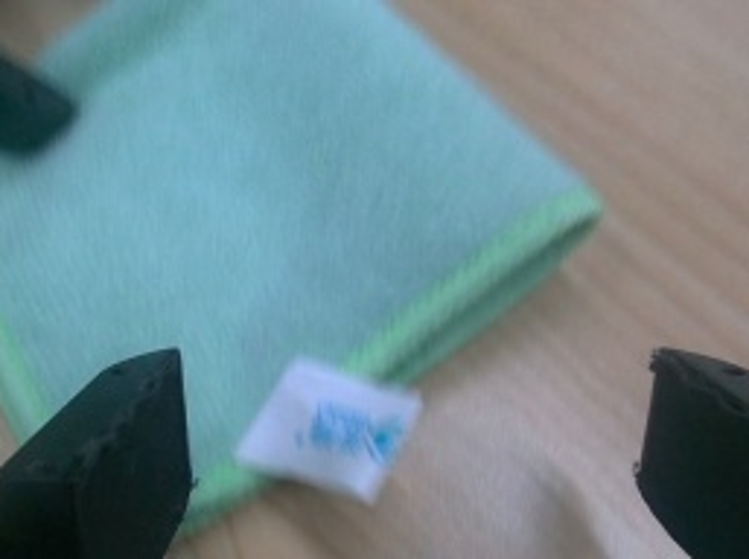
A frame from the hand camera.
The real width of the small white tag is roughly 0.028 meters.
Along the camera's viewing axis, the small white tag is 0.127 meters out.
